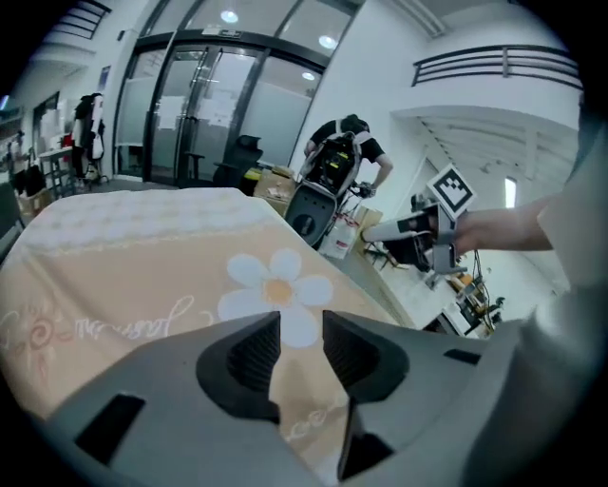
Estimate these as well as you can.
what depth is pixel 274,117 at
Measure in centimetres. about 181.3 centimetres
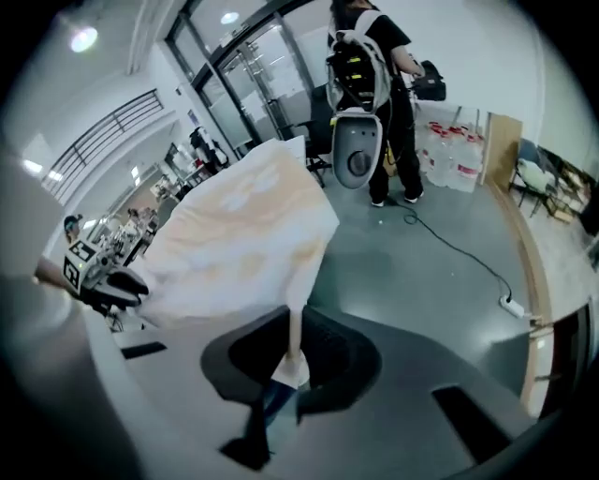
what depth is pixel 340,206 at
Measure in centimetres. about 133.6 centimetres
